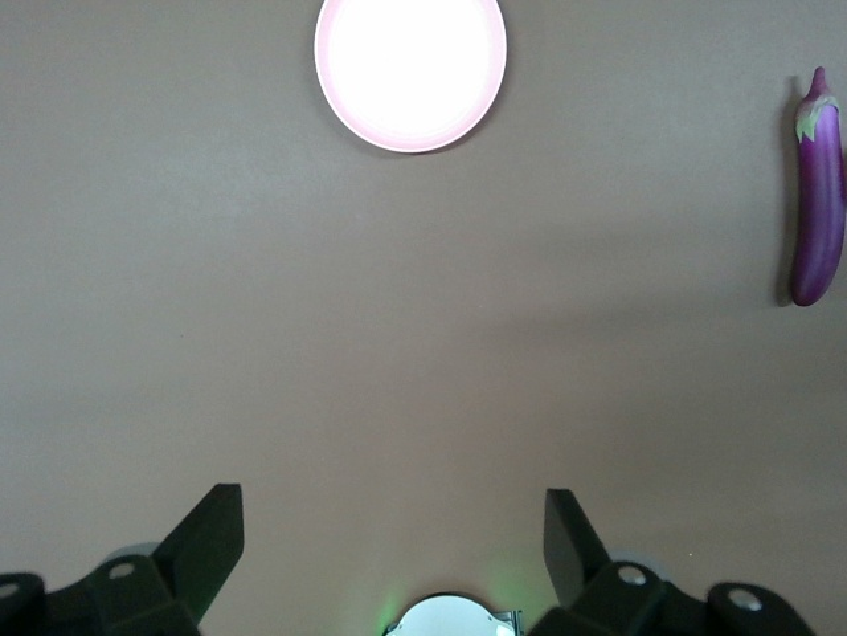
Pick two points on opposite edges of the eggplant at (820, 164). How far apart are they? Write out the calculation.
Actual span ≈ 24.5 cm
Edges: (816, 300), (824, 68)
Span in pixels = sqrt((824 - 816)^2 + (300 - 68)^2) = 232 px
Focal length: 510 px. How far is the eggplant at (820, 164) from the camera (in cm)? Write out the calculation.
Distance from the camera = focal length * actual span / span in pixels = 510 * 24.5 / 232 = 53.9 cm
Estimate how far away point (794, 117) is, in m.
0.56
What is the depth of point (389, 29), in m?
0.54
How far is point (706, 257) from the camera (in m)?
0.60
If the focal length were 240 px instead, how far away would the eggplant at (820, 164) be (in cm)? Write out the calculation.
Distance from the camera = focal length * actual span / span in pixels = 240 * 24.5 / 232 = 25.3 cm
